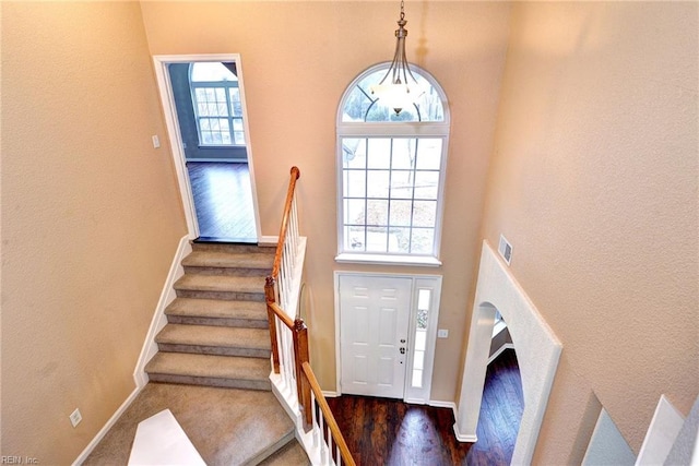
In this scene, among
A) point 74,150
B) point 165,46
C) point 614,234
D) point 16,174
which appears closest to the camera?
point 614,234

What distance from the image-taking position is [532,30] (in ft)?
9.25

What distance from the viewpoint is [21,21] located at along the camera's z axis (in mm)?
2318

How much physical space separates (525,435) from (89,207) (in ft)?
12.8

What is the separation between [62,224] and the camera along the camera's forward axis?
2641 mm

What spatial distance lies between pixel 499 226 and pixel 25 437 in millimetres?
4078

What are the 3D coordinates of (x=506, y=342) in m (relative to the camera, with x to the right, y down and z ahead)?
(2.72, 1.89, 6.11)

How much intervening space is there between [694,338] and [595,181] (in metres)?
0.92

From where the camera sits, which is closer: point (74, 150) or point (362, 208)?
point (74, 150)

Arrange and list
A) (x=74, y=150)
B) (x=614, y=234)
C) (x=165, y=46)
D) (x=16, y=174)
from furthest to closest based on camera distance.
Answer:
(x=165, y=46), (x=74, y=150), (x=16, y=174), (x=614, y=234)

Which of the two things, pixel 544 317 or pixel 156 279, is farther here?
pixel 156 279

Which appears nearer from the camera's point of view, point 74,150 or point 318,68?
point 74,150

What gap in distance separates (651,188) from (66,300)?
3718mm

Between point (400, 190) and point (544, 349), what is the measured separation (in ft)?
7.57

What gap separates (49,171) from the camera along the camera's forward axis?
253 cm

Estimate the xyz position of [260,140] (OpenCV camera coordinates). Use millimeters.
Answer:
(-990, -1033, 3924)

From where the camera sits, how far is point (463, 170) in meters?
3.86

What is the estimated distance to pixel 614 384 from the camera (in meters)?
1.77

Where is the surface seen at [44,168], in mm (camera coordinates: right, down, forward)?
(-2153, -454, 2488)

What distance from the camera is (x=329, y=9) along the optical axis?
3373 mm

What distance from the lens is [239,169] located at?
7.75m

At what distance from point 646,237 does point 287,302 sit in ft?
9.26

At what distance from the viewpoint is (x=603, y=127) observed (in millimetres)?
1900
